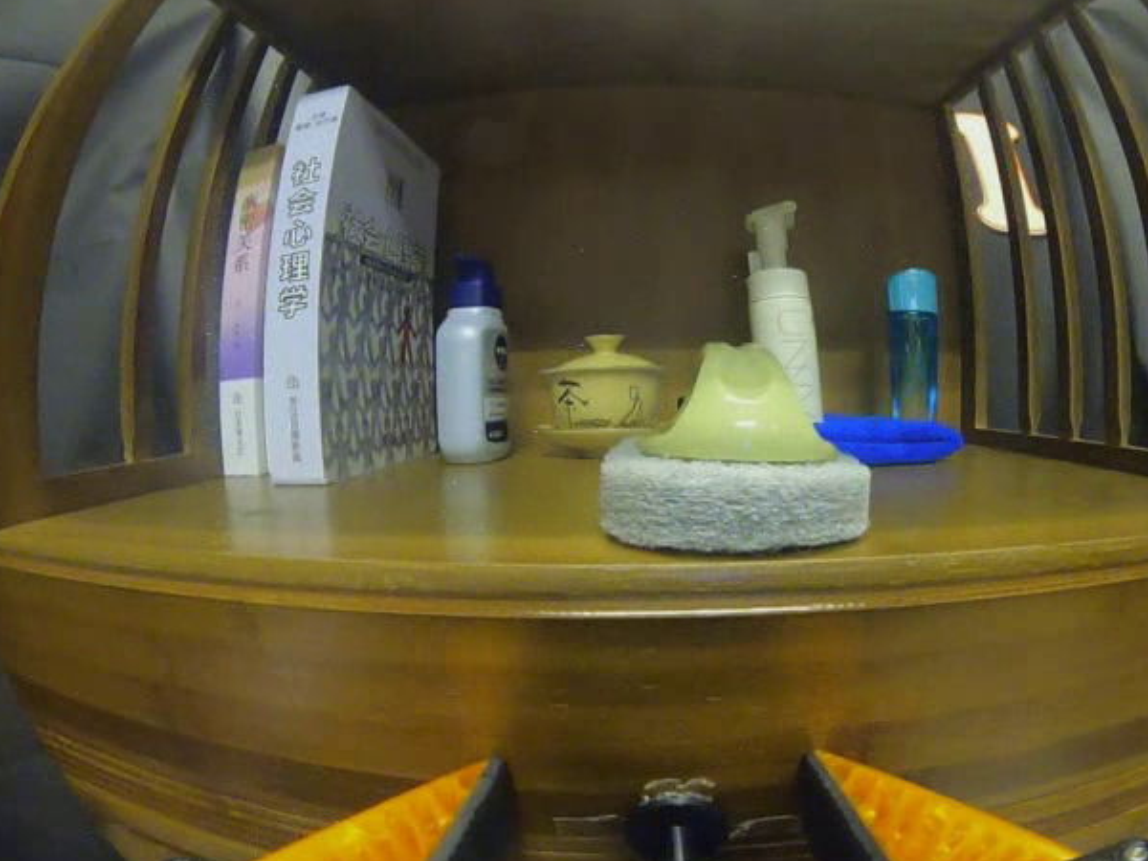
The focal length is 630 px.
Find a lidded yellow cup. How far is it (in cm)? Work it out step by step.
Position in the image: (603, 389)
Opposite edges: (546, 392), (660, 398)
Size in pixels = √((660 - 546)² + (398 - 392)²) = 114 px
True size ≈ 6.7 cm
Distance from the camera = focal length × true size / size in pixels = 630 × 6.7 / 114 = 37.0 cm
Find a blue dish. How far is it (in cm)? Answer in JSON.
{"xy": [888, 441], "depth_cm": 32.9}
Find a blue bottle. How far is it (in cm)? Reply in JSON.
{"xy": [911, 341], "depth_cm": 37.9}
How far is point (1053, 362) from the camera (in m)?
0.35
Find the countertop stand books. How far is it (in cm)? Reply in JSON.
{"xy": [333, 291], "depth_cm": 26.8}
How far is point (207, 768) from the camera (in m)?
0.14
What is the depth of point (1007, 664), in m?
0.14
